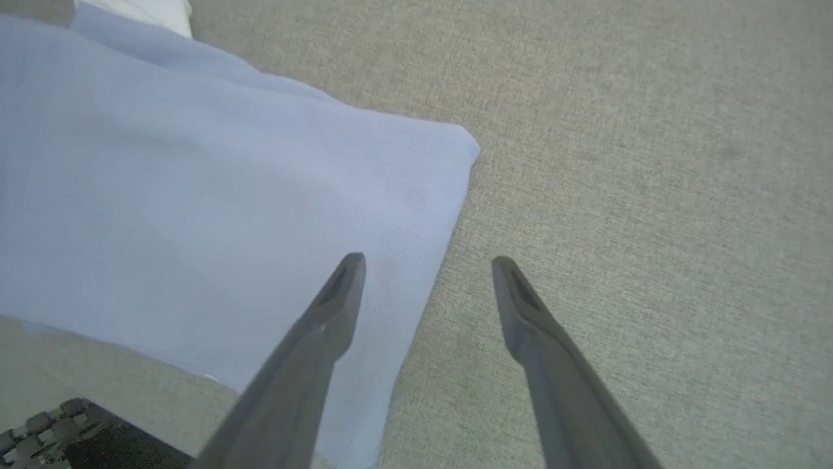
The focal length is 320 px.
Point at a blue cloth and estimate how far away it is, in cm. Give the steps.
Position in the image: (195, 195)
Edges: (150, 355), (247, 63)
Apparent span = sqrt((247 - 150)**2 + (355 - 63)**2) = 308 px
Physical span ~ 15.4 cm
Distance = focal length * physical span / apparent span = 320 * 15.4 / 308 = 16.0 cm
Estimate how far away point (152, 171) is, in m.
0.150
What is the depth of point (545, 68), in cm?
16.6
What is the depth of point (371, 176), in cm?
15.3
